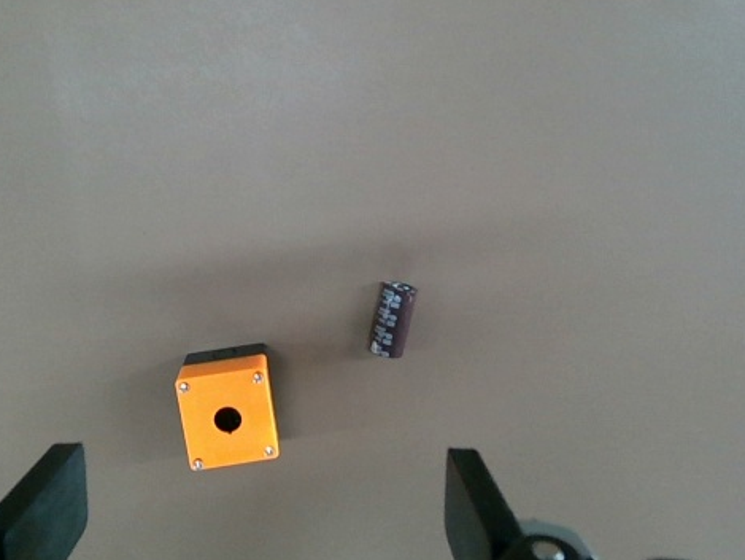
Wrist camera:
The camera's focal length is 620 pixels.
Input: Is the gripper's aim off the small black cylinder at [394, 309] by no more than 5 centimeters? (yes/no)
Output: No.
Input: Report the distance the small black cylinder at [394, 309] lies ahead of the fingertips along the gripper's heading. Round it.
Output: 0.36 meters.
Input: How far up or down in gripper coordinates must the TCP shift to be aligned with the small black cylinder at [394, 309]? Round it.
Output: Down 0.04 meters.
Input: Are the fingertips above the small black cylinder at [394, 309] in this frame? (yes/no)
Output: No.
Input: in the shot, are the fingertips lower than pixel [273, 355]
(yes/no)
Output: Yes.
